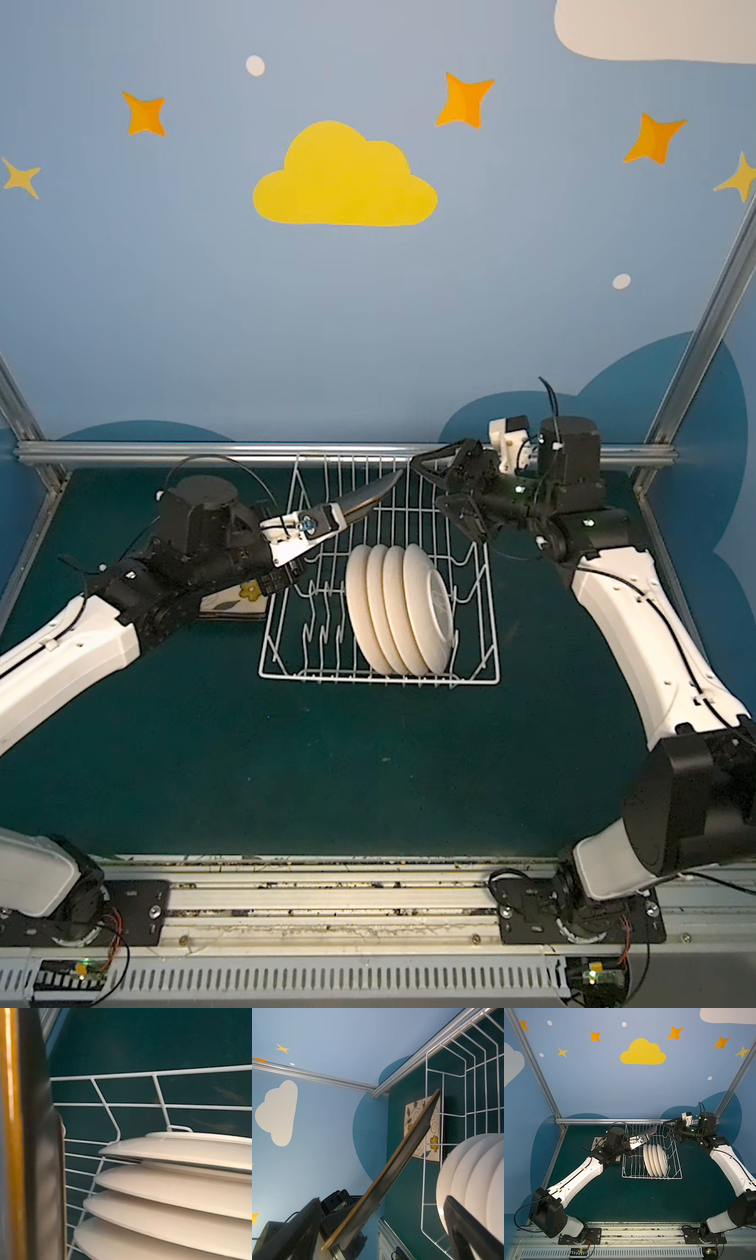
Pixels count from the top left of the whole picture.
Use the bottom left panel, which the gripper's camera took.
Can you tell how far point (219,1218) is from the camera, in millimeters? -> 187 mm
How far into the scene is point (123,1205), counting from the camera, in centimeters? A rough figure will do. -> 22 cm
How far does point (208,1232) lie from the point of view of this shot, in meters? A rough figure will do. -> 0.18 m
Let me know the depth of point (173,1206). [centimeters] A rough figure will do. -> 20 cm
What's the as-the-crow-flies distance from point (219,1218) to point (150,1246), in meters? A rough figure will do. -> 0.04 m
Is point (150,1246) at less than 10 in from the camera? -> yes
